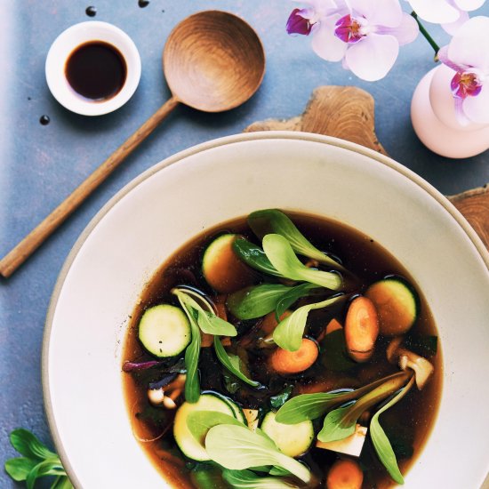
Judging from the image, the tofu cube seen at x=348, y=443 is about 0.029 m long.
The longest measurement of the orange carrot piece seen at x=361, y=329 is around 0.040 m.
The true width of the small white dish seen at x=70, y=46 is 0.062 m.
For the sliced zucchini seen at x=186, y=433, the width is 0.039 m.
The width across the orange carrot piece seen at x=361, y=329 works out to 0.020 m.
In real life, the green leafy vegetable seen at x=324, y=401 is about 0.081 m long.
